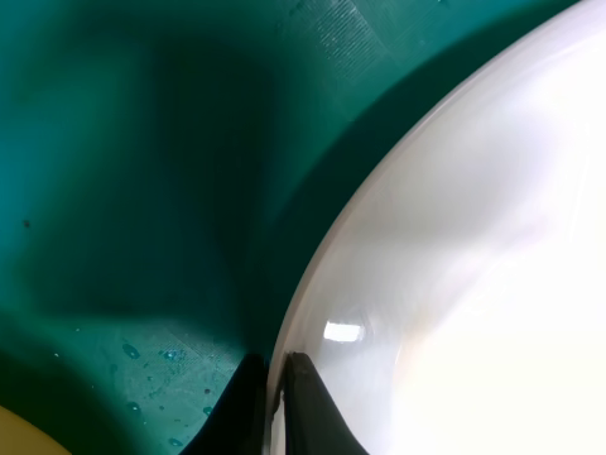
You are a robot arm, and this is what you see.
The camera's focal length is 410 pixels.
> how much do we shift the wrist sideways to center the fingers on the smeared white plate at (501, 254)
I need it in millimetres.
right 52
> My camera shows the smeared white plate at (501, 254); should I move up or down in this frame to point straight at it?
up
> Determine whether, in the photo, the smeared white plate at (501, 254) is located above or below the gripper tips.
above
